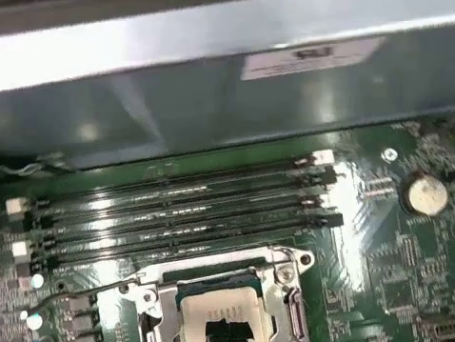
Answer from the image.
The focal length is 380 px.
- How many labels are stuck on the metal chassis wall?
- Just one
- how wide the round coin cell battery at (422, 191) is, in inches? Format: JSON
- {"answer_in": 0.9}
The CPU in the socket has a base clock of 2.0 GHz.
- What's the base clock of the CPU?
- The CPU's base clock is 2.0 GHz.
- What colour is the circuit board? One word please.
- Green
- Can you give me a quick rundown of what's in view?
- It's the inside of a computer or server chassis, with a motherboard mounted next to a metal side wall. A CPU sits in its socket at the bottom of the view, with a bank of long dark memory slots just above it. There's a round coin cell on the right side of the board.
